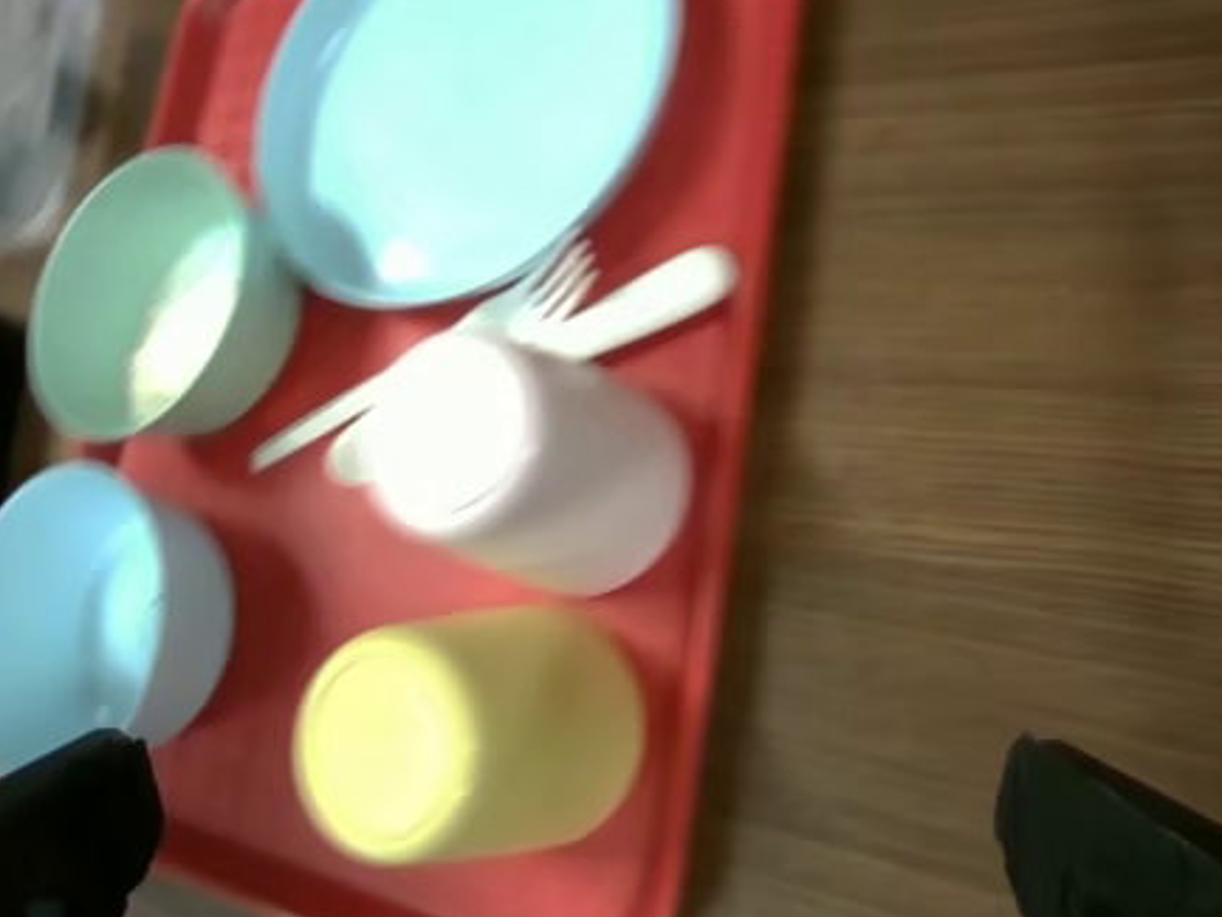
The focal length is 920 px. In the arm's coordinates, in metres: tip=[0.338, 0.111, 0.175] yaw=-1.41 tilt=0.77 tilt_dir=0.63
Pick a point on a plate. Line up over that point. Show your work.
Plate: at (469, 74)
Spot straight below the gripper: (843, 712)
Offset right in the image ~ -0.130 m
Offset up in the image ~ 0.241 m
Image right, in the arm's axes = (cos(yaw), sin(yaw)) = (cos(-1.41), sin(-1.41)) = (0.160, -0.987)
Image up, in the arm's axes = (-sin(yaw), cos(yaw)) = (0.987, 0.160)
Move = offset right * image right + offset up * image up = -0.130 * (0.160, -0.987) + 0.241 * (0.987, 0.160) = (0.217, 0.167) m
Goal = tip + move = (0.338, 0.111) + (0.217, 0.167) = (0.555, 0.278) m
Distance to move = sqrt(0.217**2 + 0.167**2) = 0.274 m
Lined up already (within 0.02 m)? 0.274 >= 0.02, so no
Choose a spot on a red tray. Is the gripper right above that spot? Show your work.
Red tray: at (334, 577)
Spot straight below the gripper: (843, 712)
Offset right in the image ~ -0.183 m
Offset up in the image ~ 0.044 m
Image right, in the arm's axes = (cos(yaw), sin(yaw)) = (cos(-1.41), sin(-1.41)) = (0.160, -0.987)
Image up, in the arm's axes = (-sin(yaw), cos(yaw)) = (0.987, 0.160)
Move = offset right * image right + offset up * image up = -0.183 * (0.160, -0.987) + 0.044 * (0.987, 0.160) = (0.014, 0.188) m
Goal = tip + move = (0.338, 0.111) + (0.014, 0.188) = (0.352, 0.299) m
Distance to move = sqrt(0.014**2 + 0.188**2) = 0.189 m
Lined up (within 0.02 m)? 0.189 >= 0.02, so no
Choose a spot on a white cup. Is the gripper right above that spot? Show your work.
White cup: at (526, 458)
Spot straight below the gripper: (843, 712)
Offset right in the image ~ -0.060 m
Offset up in the image ~ 0.060 m
Image right, in the arm's axes = (cos(yaw), sin(yaw)) = (cos(-1.41), sin(-1.41)) = (0.160, -0.987)
Image up, in the arm's axes = (-sin(yaw), cos(yaw)) = (0.987, 0.160)
Move = offset right * image right + offset up * image up = -0.060 * (0.160, -0.987) + 0.060 * (0.987, 0.160) = (0.050, 0.069) m
Goal = tip + move = (0.338, 0.111) + (0.050, 0.069) = (0.388, 0.180) m
Distance to move = sqrt(0.050**2 + 0.069**2) = 0.085 m
Lined up (within 0.02 m)? 0.085 >= 0.02, so no
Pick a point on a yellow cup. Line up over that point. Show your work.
Yellow cup: at (469, 715)
Spot straight below the gripper: (843, 712)
Offset right in the image ~ -0.074 m
Offset up in the image ~ 0.000 m
Image right, in the arm's axes = (cos(yaw), sin(yaw)) = (cos(-1.41), sin(-1.41)) = (0.160, -0.987)
Image up, in the arm's axes = (-sin(yaw), cos(yaw)) = (0.987, 0.160)
Move = offset right * image right + offset up * image up = -0.074 * (0.160, -0.987) + 0.000 * (0.987, 0.160) = (-0.012, 0.073) m
Goal = tip + move = (0.338, 0.111) + (-0.012, 0.073) = (0.326, 0.184) m
Distance to move = sqrt((-0.012)**2 + 0.073**2) = 0.074 m
Lined up already (within 0.02 m)? 0.074 >= 0.02, so no
